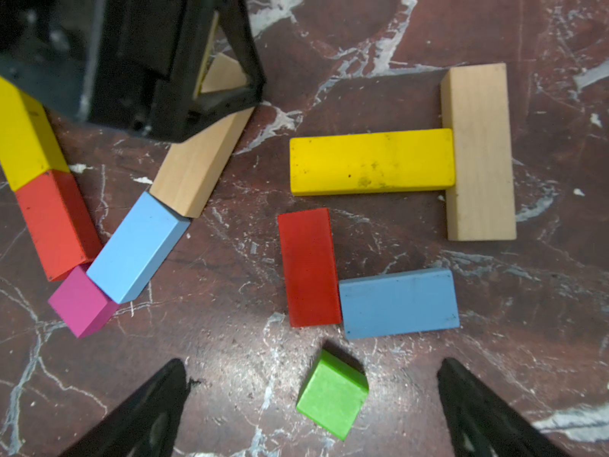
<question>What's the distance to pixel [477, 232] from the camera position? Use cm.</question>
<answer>13.4 cm</answer>
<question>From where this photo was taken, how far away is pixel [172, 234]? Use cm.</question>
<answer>15.8 cm</answer>
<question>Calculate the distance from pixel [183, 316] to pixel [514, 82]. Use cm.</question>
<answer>24.4 cm</answer>
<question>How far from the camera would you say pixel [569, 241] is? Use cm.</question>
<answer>14.2 cm</answer>
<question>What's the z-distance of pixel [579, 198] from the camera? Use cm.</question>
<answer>14.2 cm</answer>
